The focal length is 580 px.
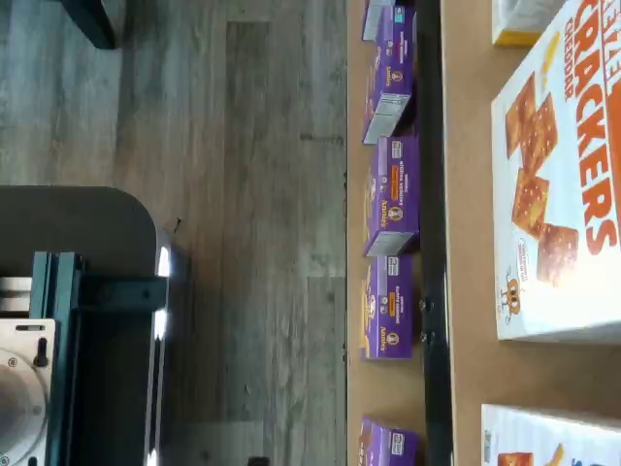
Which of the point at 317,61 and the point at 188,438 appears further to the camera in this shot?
the point at 317,61

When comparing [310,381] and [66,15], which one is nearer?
[310,381]

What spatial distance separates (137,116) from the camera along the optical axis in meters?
1.092

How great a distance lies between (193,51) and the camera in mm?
1118

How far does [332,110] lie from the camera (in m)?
1.101

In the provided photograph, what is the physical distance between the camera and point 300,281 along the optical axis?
1.037 metres

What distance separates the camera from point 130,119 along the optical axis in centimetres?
109.0

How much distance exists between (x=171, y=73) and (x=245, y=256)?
38.0cm

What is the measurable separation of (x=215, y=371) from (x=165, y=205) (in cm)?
31.0

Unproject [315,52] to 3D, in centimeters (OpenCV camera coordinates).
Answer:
(-0.6, -36.5, 112.6)

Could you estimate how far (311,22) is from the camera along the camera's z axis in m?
1.139

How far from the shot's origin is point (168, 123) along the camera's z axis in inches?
42.93

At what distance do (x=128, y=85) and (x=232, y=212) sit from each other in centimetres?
31.4

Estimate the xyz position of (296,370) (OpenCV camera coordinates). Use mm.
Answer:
(-39, 218, 1006)

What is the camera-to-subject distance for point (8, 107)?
1.089 meters

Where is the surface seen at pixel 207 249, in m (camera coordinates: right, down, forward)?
(-0.200, 0.011, 1.046)

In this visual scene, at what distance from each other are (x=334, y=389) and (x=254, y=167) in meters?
0.423

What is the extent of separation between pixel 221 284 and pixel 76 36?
555 mm

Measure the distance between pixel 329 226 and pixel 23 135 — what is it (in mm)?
585

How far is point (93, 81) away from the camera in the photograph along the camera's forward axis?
1.103m

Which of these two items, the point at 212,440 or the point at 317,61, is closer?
the point at 212,440
